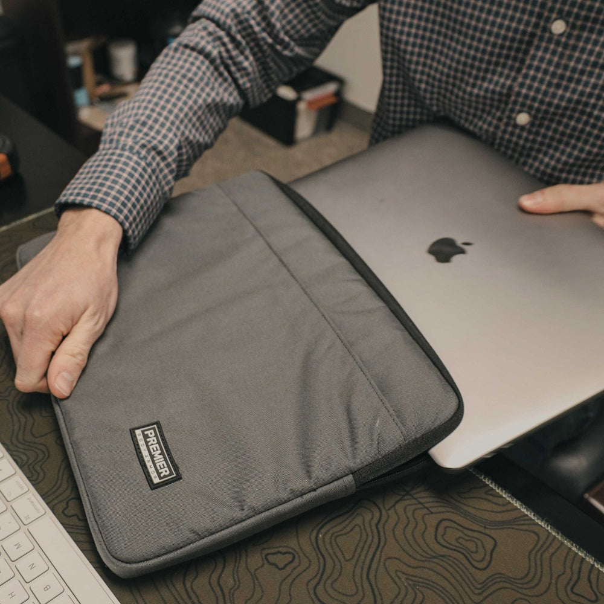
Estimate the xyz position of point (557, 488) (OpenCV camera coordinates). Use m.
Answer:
(0.28, 0.20, 0.60)

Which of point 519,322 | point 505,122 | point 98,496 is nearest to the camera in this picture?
point 98,496

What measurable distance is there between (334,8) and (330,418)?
2.07 feet

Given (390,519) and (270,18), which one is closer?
(390,519)

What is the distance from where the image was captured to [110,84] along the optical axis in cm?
195

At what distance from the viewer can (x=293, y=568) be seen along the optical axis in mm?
424

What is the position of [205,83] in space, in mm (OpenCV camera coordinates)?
(-123, -279, 703)

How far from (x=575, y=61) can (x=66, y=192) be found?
605 mm

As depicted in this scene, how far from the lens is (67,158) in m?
0.76

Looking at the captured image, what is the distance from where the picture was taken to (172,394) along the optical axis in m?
0.45

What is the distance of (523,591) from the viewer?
423mm

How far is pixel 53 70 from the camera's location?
1477 millimetres

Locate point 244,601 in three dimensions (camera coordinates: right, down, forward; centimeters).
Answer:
(-4, 22, 41)

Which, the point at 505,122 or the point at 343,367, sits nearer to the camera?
the point at 343,367

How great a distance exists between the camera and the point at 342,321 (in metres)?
0.49

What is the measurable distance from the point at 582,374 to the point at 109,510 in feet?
1.30

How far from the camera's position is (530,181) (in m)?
0.64

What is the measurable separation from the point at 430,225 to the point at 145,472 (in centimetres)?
38

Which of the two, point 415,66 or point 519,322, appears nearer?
point 519,322

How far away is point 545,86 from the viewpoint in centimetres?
68

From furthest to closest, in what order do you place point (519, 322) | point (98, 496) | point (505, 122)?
1. point (505, 122)
2. point (519, 322)
3. point (98, 496)

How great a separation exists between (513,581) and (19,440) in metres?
0.43

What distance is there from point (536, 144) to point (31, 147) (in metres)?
0.69
